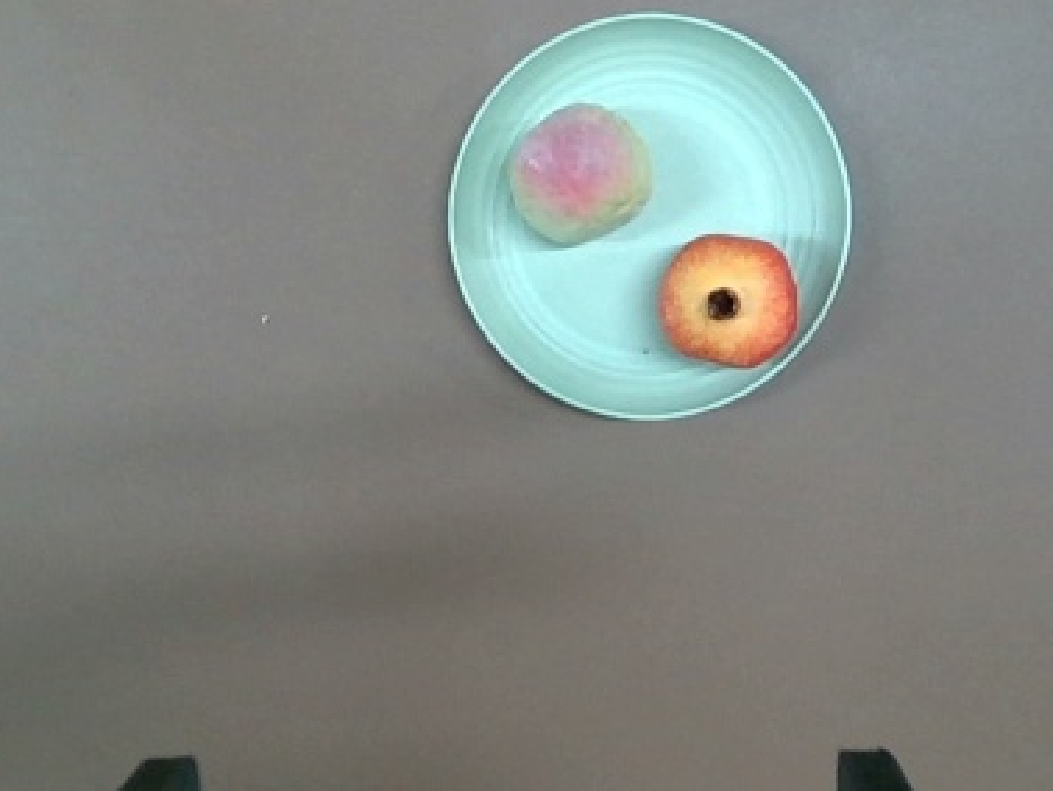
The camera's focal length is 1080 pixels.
I'm wondering whether the fuzzy pink fruit located at (580, 168) is less wide than 4 in. Return a boolean.
True

Can you estimate how far the green plate located at (747, 160) is from the peach-like fruit located at (731, 285)?
I'd say 3.9 in.

How wide does the green plate measure?
It measures about 8.9 in.

What gripper opening do I need for the peach-like fruit located at (731, 285)?
2.7 in wide.

distance camera the green plate
Close to 24.3 in.

